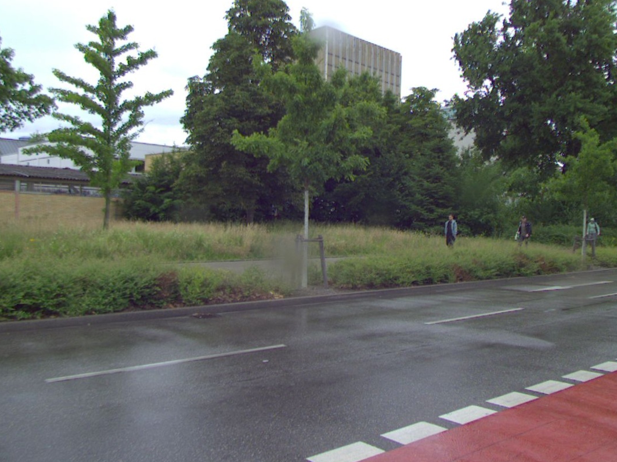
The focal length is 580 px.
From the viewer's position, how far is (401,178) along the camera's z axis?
3714cm

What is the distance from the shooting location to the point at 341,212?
37424 mm

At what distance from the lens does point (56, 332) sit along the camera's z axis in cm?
859

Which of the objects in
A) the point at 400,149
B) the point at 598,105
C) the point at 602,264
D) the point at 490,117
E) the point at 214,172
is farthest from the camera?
the point at 400,149

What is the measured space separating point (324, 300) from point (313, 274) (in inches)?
72.6

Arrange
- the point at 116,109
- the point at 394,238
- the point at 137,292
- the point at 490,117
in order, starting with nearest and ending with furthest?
the point at 137,292
the point at 116,109
the point at 394,238
the point at 490,117

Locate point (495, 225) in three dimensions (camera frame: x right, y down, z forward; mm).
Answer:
(10373, -330, 32230)

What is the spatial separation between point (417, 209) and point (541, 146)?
11926 millimetres

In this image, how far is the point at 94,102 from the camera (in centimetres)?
1947

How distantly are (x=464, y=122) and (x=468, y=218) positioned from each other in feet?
29.1

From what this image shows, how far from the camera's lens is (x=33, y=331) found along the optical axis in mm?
8206

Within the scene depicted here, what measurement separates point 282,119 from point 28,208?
20.3 metres

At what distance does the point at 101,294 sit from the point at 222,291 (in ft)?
8.22

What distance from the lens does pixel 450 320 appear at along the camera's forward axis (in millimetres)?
9568

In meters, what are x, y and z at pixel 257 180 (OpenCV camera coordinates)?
(-2.15, -2.05, 24.18)

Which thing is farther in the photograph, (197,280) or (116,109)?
(116,109)

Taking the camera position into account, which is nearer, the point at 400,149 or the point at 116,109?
the point at 116,109

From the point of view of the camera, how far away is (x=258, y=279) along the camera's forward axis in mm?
12728

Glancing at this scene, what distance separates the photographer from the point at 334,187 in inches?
1513

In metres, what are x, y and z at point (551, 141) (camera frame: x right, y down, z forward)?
(16.31, -5.78, 38.99)

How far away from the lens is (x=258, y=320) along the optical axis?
9399 millimetres

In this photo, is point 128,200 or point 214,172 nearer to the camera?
point 214,172

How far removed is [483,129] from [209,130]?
21.6 meters
